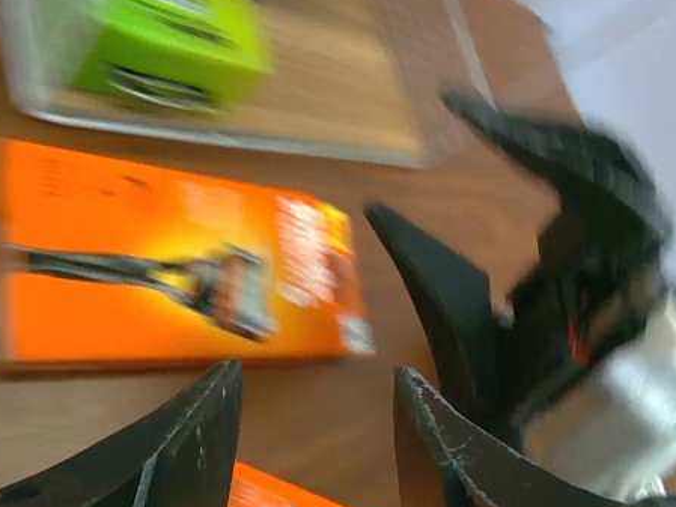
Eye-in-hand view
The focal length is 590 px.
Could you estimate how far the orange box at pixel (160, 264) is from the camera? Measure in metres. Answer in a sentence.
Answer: Relative to the camera, the orange box at pixel (160, 264) sits at a depth of 0.281 m.
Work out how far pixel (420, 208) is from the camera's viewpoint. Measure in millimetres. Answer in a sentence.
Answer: The depth of pixel (420, 208) is 478 mm.
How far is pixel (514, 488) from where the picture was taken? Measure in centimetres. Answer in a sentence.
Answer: Along the camera's viewing axis, pixel (514, 488) is 7.4 cm out.
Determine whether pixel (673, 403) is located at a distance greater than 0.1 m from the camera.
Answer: Yes
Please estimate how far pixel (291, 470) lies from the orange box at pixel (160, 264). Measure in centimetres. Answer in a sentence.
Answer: Going straight from pixel (291, 470) to the orange box at pixel (160, 264) covers 12.9 cm.
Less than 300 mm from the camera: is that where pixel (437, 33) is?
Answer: No
